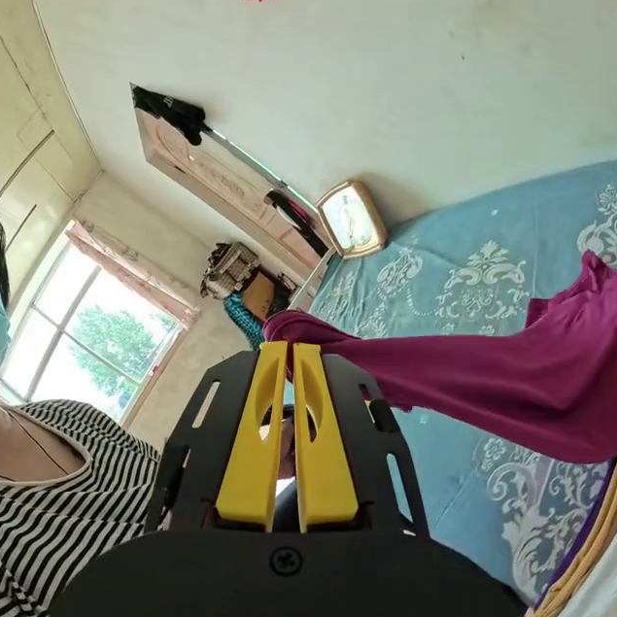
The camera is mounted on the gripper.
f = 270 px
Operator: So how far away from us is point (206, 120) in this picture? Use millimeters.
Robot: 1214
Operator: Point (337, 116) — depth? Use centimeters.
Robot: 86.4
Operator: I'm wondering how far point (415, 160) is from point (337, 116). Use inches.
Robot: 12.2
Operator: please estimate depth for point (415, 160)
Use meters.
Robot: 0.853
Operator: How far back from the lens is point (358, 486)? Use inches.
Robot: 2.3
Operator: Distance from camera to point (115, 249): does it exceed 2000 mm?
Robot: Yes.
